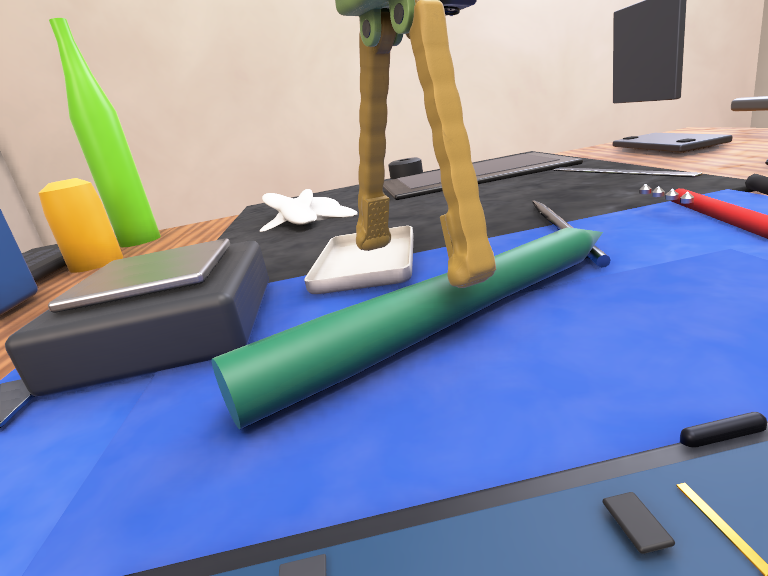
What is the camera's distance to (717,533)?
0.123 metres

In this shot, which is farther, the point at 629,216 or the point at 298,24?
the point at 298,24

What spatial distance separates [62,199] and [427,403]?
2.185 feet

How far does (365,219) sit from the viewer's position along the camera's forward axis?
12.84 inches

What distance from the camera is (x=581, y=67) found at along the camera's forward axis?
180.6cm

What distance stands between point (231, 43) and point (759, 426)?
185.7cm

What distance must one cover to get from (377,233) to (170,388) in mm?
170

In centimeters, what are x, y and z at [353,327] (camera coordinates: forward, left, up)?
(23.4, 1.6, -2.0)

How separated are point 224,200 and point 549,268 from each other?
169.9 cm

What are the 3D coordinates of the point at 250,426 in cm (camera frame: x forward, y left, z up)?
(22.2, 6.5, -6.7)

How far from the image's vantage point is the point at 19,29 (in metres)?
1.532

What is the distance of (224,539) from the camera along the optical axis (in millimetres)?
162

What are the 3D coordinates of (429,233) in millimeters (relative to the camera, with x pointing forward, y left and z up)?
(502, -50, 60)

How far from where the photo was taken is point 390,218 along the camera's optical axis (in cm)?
60.5

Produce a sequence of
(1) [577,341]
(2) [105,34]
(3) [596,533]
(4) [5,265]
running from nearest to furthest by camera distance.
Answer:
(3) [596,533] → (1) [577,341] → (4) [5,265] → (2) [105,34]

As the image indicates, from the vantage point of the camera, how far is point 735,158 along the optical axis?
0.639m

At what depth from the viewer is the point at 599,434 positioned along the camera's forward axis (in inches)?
6.99

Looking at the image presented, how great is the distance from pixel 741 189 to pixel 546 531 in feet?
1.596

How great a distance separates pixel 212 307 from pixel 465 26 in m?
1.777

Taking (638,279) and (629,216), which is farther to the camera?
(629,216)

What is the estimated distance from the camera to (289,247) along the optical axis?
1.809 ft

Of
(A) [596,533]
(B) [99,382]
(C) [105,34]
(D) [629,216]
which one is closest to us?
(A) [596,533]
